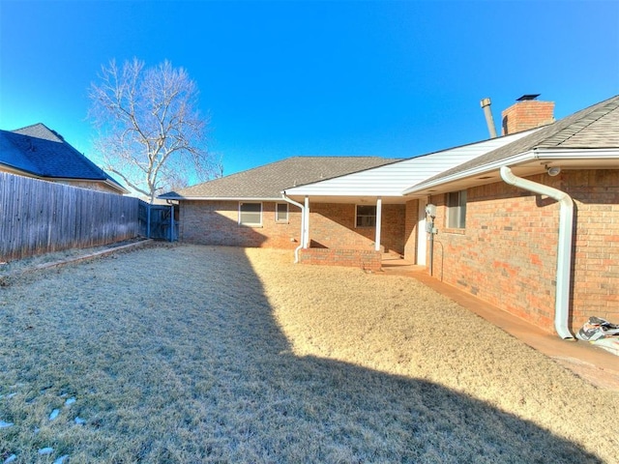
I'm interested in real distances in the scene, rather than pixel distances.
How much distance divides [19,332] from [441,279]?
27.4 ft

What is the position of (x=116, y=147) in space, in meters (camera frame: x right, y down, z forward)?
(-15.09, -6.62, 22.14)

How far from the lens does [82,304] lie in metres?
4.37

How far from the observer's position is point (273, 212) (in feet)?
46.0

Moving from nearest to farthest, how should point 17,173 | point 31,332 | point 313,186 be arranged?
point 31,332
point 313,186
point 17,173

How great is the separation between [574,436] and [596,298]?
2966 millimetres

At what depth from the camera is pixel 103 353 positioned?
2.99 m

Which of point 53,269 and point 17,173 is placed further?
point 17,173

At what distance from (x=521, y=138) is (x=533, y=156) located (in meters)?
3.65

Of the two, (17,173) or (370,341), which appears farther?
(17,173)

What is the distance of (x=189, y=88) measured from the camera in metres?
21.5

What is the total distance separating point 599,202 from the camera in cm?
399

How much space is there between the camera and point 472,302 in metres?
5.73

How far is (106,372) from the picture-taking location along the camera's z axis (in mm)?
2650

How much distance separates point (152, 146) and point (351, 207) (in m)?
18.5

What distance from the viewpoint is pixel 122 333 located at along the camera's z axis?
3.48 meters

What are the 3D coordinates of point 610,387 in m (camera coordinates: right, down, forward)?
(2.93, 1.51, 2.75)

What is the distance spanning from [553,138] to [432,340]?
3328mm

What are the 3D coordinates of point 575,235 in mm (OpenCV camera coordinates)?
(3792, 48, 4027)

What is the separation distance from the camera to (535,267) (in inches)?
177

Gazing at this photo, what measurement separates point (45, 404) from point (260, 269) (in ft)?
20.9

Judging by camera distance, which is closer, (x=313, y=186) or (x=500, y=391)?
(x=500, y=391)

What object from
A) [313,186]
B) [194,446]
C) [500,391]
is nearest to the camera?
[194,446]
